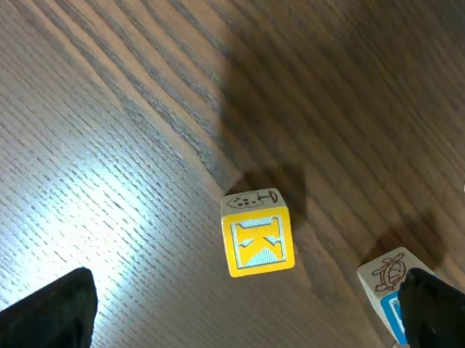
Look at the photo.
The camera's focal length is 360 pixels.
Copying the photo's arrangement of the wooden cube at [256, 223] and the white cube at [381, 273] onto a shelf, which side would the white cube at [381, 273] occupy, left or right? Answer: right
In a photo editor, should I drag the white cube at [381, 273] right or left to bring it horizontally closer to the wooden cube at [256, 223]? Answer: left
